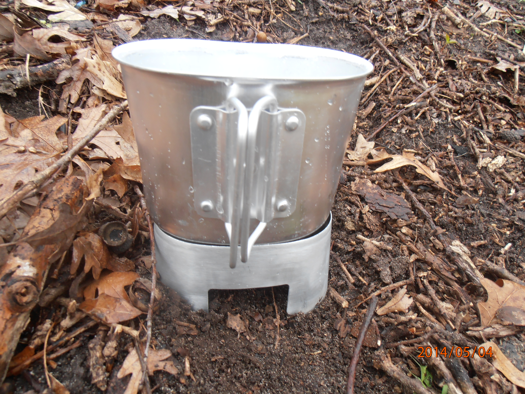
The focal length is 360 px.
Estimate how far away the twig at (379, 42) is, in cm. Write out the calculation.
Edges: (363, 24), (399, 65)
Real size ≈ 8.6 cm
Apparent size = √((399 − 363)² + (65 − 24)²) = 55 px
Depth = focal length × real size / apparent size = 360 × 8.6 / 55 = 56.3 cm
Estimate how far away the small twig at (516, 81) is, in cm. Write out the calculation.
Edges: (516, 66), (516, 93)
Real size ≈ 3.8 cm
Apparent size = 93 − 66 = 27 px
Depth = focal length × real size / apparent size = 360 × 3.8 / 27 = 50.7 cm
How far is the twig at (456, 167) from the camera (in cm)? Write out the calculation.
Edges: (448, 144), (464, 189)
Real size ≈ 5.1 cm
Apparent size = √((464 − 448)² + (189 − 144)²) = 48 px
Depth = focal length × real size / apparent size = 360 × 5.1 / 48 = 38.2 cm
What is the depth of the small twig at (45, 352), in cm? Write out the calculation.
Edges: (52, 323), (49, 389)
Real size ≈ 3.6 cm
Apparent size = √((52 − 49)² + (389 − 323)²) = 66 px
Depth = focal length × real size / apparent size = 360 × 3.6 / 66 = 19.6 cm
